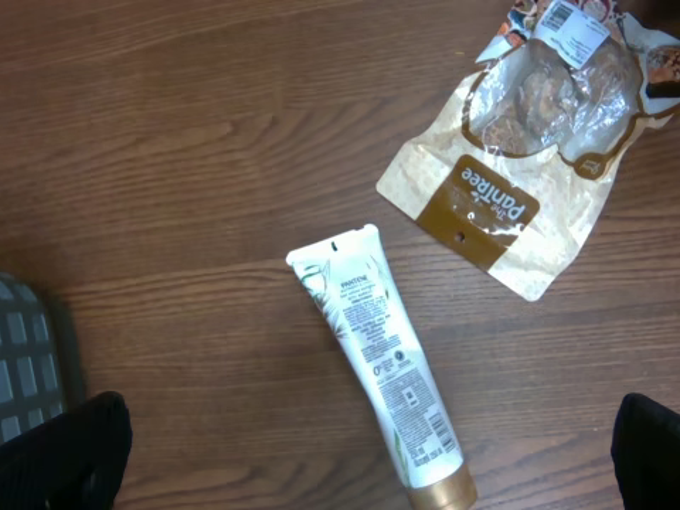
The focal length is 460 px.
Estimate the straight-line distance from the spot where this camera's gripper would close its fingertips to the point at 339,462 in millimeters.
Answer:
296

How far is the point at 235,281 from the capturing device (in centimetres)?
38.8

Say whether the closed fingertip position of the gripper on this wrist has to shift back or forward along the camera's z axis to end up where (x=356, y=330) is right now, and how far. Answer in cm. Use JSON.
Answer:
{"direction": "forward", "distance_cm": 23.2}

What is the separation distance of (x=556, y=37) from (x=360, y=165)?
0.578 ft

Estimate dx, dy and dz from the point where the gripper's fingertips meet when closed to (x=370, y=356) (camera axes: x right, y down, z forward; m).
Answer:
(0.017, 0.037, 0.228)

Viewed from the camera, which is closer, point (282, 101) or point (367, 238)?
point (367, 238)

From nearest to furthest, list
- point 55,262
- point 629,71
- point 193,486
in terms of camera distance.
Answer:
1. point 629,71
2. point 193,486
3. point 55,262

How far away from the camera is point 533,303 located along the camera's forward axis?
351mm

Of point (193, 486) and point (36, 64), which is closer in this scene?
point (193, 486)

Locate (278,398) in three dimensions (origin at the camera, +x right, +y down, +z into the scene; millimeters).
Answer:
(-49, 116, 373)

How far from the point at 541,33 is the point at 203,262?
0.323 metres

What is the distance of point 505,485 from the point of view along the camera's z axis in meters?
0.342

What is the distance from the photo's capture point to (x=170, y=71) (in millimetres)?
416

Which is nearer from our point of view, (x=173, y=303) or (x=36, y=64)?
(x=173, y=303)

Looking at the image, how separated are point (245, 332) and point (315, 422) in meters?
0.092

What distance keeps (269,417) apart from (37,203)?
28.0 centimetres

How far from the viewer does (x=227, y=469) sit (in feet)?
1.226

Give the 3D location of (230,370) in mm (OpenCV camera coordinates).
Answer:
(-89, 94, 381)

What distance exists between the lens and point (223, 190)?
1.304 ft

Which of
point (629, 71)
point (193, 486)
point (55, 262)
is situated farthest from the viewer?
point (55, 262)

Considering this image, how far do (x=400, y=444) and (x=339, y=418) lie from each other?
0.069 meters

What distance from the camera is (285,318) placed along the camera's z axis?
379 millimetres

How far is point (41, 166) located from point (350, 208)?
0.282 m

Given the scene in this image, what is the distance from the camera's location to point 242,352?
0.381 metres

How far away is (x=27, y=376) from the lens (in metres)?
0.321

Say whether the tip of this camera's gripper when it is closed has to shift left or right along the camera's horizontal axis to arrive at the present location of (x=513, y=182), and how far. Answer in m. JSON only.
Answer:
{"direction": "right", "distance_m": 0.128}

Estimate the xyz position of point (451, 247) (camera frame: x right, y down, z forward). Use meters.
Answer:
(0.089, -0.006, 0.364)
